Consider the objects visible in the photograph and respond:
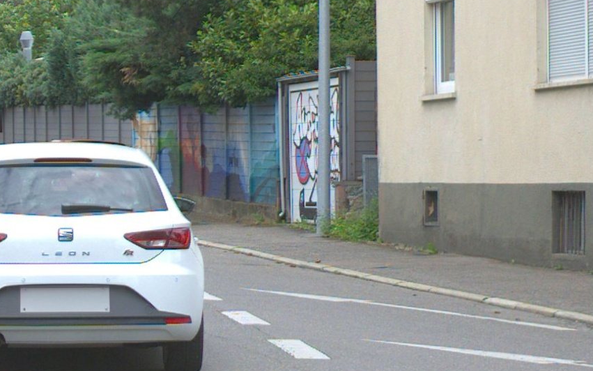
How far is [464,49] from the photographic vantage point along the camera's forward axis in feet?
104

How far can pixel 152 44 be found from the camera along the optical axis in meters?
43.7

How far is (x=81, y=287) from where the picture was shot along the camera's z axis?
1362 cm

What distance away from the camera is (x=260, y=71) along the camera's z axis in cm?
3950

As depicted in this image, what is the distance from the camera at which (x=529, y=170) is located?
2904cm

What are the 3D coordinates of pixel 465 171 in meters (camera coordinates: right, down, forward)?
(2.20, -0.19, 31.26)

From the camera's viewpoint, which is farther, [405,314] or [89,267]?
[405,314]

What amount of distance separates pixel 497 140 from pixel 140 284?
16761mm

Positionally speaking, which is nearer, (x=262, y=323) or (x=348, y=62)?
(x=262, y=323)

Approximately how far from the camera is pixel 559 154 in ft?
92.2

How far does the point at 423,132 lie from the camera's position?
32.8m

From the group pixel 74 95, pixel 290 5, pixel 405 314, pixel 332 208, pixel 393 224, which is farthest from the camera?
pixel 74 95

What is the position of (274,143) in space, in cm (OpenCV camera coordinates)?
(-37, -72, 4091)

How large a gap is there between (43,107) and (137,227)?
50.9 m

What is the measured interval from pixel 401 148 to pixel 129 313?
20.2 meters

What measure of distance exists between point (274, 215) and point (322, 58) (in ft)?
10.1

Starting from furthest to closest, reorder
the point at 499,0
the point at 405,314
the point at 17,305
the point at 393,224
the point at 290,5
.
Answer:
1. the point at 290,5
2. the point at 393,224
3. the point at 499,0
4. the point at 405,314
5. the point at 17,305

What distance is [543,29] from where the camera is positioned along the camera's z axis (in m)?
28.5

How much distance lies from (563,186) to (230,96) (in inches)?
527

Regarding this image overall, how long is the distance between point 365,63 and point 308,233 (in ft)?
11.8

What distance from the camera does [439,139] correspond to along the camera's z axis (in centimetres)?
3218

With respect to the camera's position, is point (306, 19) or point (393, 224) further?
point (306, 19)

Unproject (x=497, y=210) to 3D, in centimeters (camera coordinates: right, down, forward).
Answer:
(252, 31, 3008)
